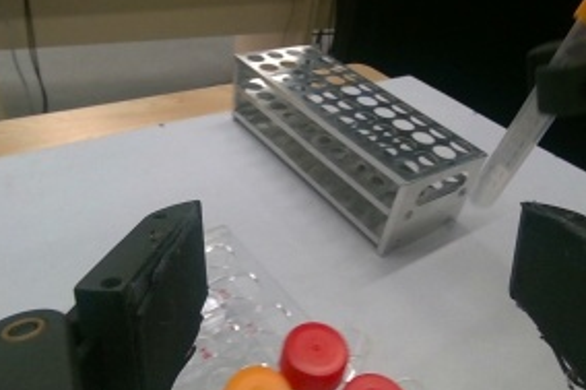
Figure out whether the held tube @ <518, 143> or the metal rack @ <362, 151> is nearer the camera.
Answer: Going with the held tube.
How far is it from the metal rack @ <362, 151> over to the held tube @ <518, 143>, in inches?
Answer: I get 5.8 inches.
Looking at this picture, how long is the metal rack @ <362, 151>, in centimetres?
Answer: close to 26.2 centimetres
